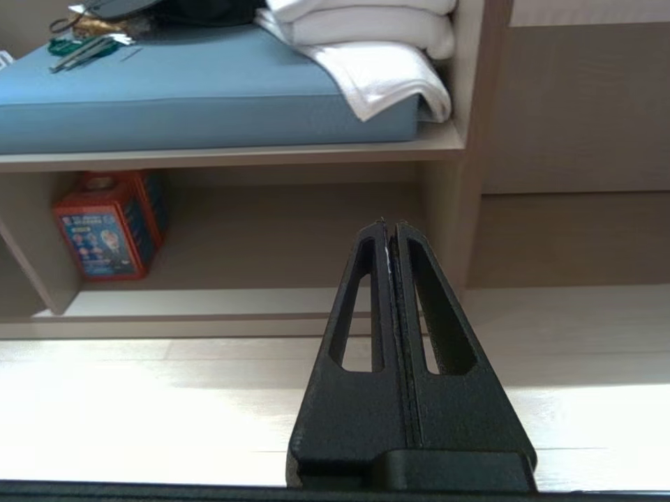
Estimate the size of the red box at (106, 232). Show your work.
Actual span: about 22.6 cm
Opposite edges: (83, 179), (127, 278)
Apparent span = sqrt((127 - 83)^2 + (278 - 179)^2) = 108 px
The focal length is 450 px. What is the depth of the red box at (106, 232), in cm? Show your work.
Distance = focal length * actual span / apparent span = 450 * 22.6 / 108 = 94.2 cm
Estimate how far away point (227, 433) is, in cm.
79.2
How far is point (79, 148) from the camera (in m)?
0.704
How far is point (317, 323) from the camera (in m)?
0.911
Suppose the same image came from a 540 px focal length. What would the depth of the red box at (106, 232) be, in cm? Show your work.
Distance = focal length * actual span / apparent span = 540 * 22.6 / 108 = 113.0 cm
